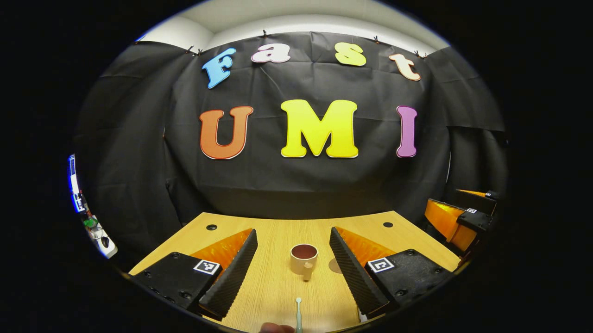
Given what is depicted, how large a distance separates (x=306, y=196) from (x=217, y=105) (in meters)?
0.642

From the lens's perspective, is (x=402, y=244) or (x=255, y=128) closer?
(x=402, y=244)

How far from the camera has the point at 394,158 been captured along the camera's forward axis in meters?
0.585

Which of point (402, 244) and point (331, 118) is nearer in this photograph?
point (402, 244)

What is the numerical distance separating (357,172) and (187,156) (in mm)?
797

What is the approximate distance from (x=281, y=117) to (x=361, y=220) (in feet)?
2.067

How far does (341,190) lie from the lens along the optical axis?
2.020 feet

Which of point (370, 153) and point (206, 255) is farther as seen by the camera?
point (370, 153)

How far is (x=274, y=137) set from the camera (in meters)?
0.602

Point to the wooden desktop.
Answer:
[278, 286]

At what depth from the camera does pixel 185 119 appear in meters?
0.556

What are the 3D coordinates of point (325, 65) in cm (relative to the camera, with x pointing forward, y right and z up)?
(52.8, 14.6, 57.3)

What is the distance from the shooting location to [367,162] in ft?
1.967

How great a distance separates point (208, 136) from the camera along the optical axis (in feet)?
1.933

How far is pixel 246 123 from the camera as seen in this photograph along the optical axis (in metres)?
0.593

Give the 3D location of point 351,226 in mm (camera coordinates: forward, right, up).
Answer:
(559, 241, -271)

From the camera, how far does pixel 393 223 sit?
21.02 inches

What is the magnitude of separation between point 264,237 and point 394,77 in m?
1.087
